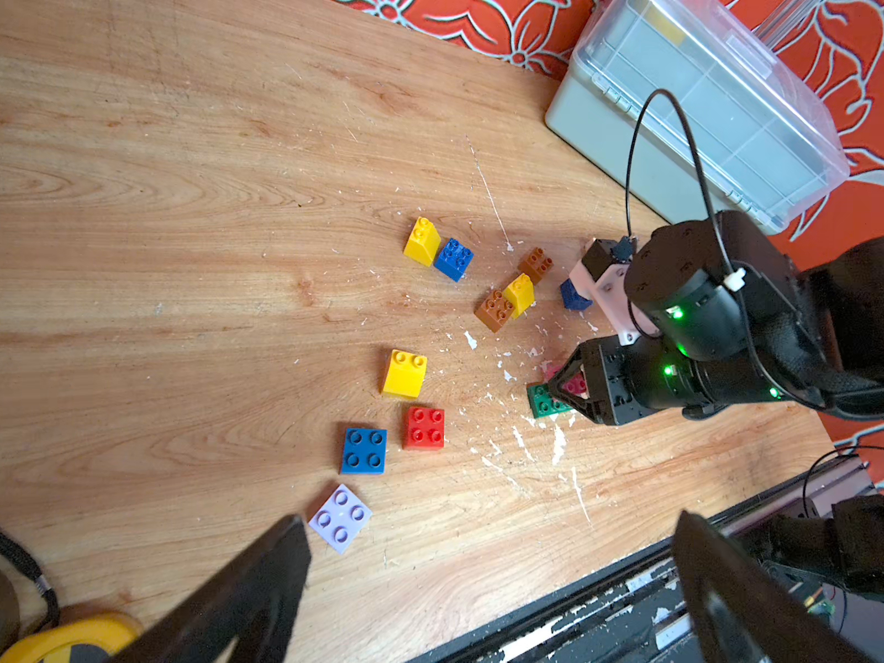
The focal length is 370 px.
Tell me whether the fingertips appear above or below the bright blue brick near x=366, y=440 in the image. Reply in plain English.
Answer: In the image, the fingertips are below the bright blue brick near x=366, y=440.
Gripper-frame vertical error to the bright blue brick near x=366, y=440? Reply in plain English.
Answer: In the gripper's frame, the vertical correction needed to align with the bright blue brick near x=366, y=440 is 0.125m down.
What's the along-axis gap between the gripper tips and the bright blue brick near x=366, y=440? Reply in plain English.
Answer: For the fingertips to be even with the bright blue brick near x=366, y=440, the arm must advance 0.161m.
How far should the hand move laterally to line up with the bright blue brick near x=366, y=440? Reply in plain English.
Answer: The left-right offset of the bright blue brick near x=366, y=440 with respect to the end effector is 0.096m to the left.
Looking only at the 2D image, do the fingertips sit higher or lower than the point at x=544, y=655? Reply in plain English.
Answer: The fingertips are higher in the 2D image.
